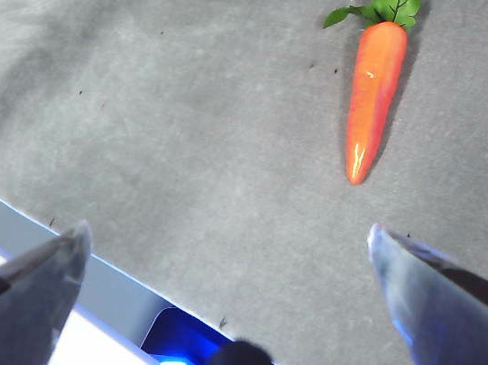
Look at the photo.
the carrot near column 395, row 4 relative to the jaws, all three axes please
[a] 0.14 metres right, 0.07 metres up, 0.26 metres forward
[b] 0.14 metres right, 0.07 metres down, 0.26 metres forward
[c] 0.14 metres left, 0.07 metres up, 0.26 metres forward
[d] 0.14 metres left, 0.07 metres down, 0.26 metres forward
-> [a] 0.14 metres right, 0.07 metres up, 0.26 metres forward
